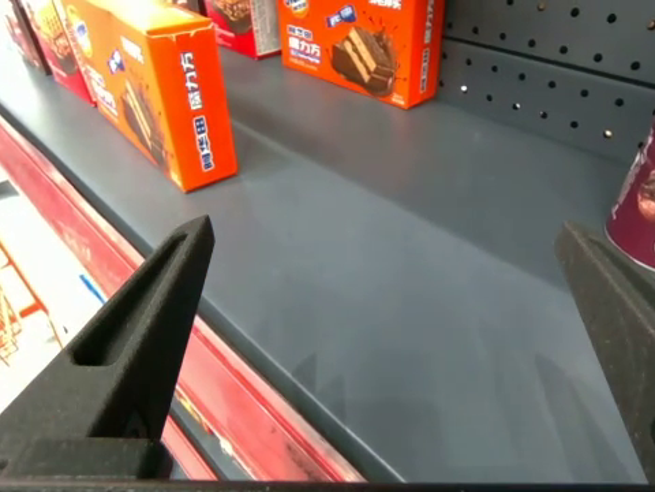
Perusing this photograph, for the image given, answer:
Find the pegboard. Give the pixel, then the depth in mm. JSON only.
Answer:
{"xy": [536, 82], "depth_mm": 381}

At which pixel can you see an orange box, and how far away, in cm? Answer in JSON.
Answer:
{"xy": [153, 96], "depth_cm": 29.2}

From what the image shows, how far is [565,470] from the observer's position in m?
0.157

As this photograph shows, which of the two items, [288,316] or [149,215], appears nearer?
[288,316]

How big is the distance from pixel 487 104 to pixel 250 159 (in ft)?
0.779

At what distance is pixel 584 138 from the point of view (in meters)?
0.362

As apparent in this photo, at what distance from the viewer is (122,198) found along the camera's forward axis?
31.5 cm

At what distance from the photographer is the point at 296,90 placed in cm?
47.6

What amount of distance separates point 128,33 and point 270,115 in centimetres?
15.1

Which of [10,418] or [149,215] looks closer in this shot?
[10,418]

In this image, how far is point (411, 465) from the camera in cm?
16.3

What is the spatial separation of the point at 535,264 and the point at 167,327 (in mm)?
207

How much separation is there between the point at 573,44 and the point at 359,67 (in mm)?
204

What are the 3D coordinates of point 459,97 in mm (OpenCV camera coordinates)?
(134, -150, 443)

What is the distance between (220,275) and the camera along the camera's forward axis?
0.815 ft

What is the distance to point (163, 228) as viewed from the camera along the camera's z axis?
11.24 inches

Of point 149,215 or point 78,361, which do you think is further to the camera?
point 149,215

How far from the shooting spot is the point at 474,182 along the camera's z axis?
0.314 meters

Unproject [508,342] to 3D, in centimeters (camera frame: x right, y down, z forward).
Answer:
(8.4, 4.5, 20.2)
